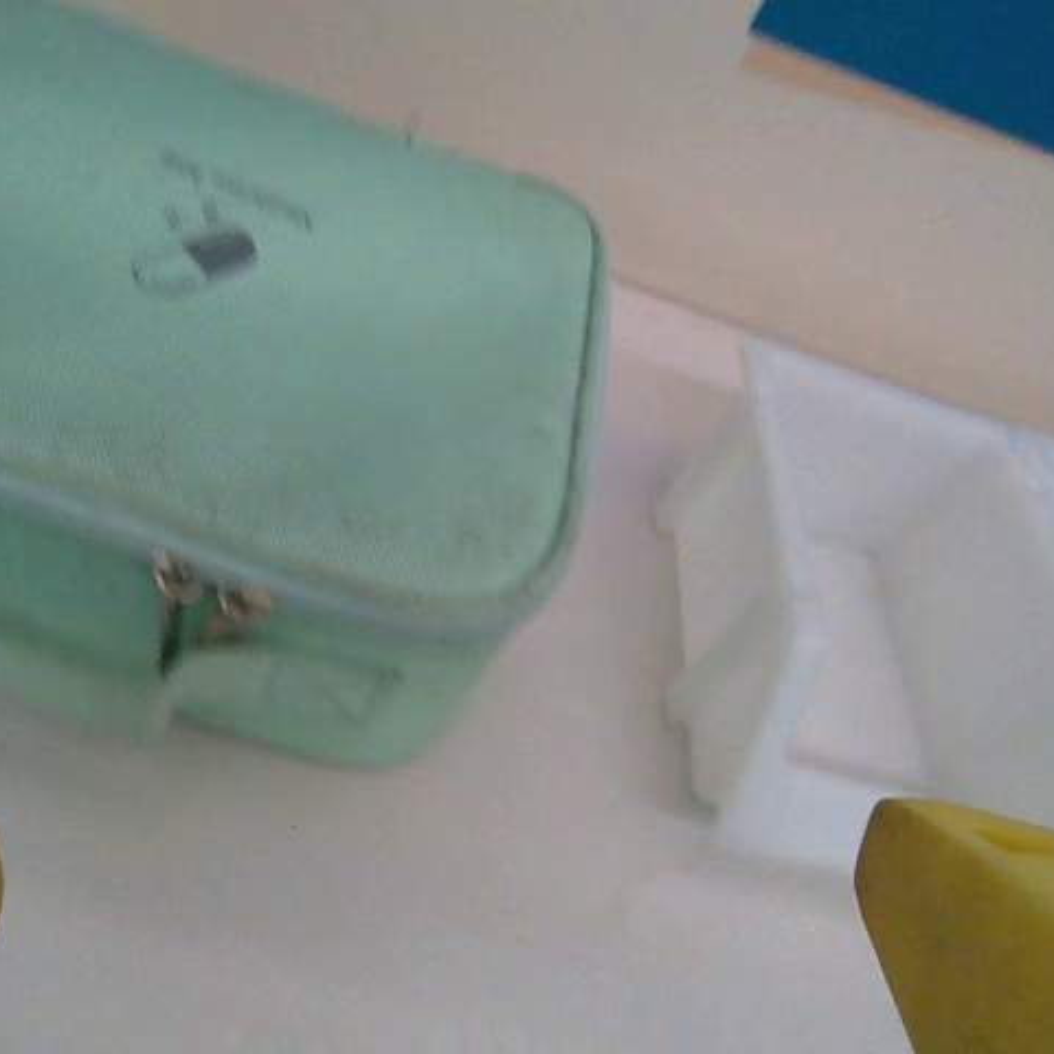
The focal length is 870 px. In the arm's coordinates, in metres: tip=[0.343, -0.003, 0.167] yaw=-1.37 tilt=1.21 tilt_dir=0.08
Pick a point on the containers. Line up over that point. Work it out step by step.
Containers: at (894, 637)
Where the gripper would land: below the picture
Offset right in the picture ≈ 0.249 m
Offset up in the picture ≈ 0.171 m
Picture right, in the arm's axes = (cos(yaw), sin(yaw)) = (cos(-1.37), sin(-1.37)) = (0.199, -0.980)
Picture up, in the arm's axes = (-sin(yaw), cos(yaw)) = (0.980, 0.199)
Move = offset right × picture right + offset up × picture up = 0.249 × (0.199, -0.980) + 0.171 × (0.980, 0.199) = (0.217, -0.210) m
Goal = tip + move = (0.343, -0.003) + (0.217, -0.210) = (0.560, -0.213) m
Length of the move = √(0.217² + (-0.210)²) = 0.302 m
Already lined up (within 0.02 m)? 0.302 ≥ 0.02, so no
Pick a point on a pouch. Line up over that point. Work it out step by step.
Pouch: at (150, 374)
Where the gripper would land: below the picture
Offset right in the picture ≈ -0.053 m
Offset up in the picture ≈ 0.137 m
Picture right, in the arm's axes = (cos(yaw), sin(yaw)) = (cos(-1.37), sin(-1.37)) = (0.199, -0.980)
Picture up, in the arm's axes = (-sin(yaw), cos(yaw)) = (0.980, 0.199)
Move = offset right × picture right + offset up × picture up = -0.053 × (0.199, -0.980) + 0.137 × (0.980, 0.199) = (0.124, 0.079) m
Goal = tip + move = (0.343, -0.003) + (0.124, 0.079) = (0.467, 0.076) m
Length of the move = √(0.124² + 0.079²) = 0.147 m
Already lined up (within 0.02 m)? 0.147 ≥ 0.02, so no
